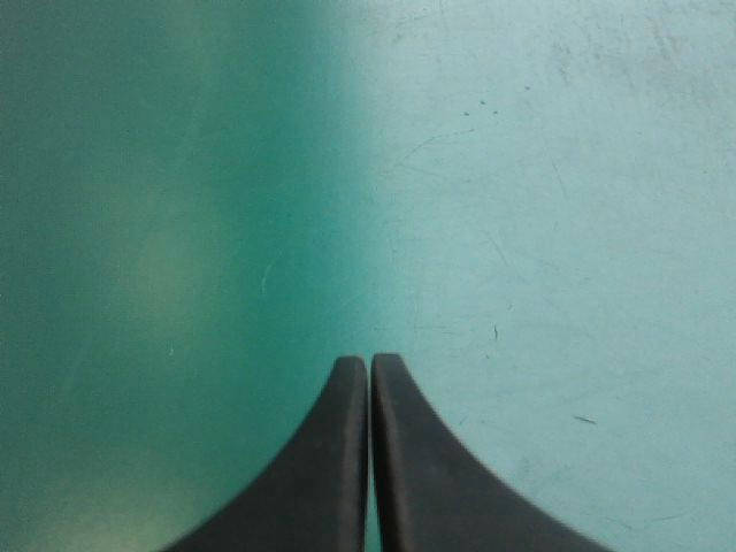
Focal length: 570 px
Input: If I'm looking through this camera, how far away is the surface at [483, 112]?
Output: 33.9 centimeters
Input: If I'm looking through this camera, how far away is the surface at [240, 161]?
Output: 32.7 centimeters
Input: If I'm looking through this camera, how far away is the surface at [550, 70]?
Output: 35.4 centimeters
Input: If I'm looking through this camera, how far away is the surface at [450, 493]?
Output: 6.9 centimeters
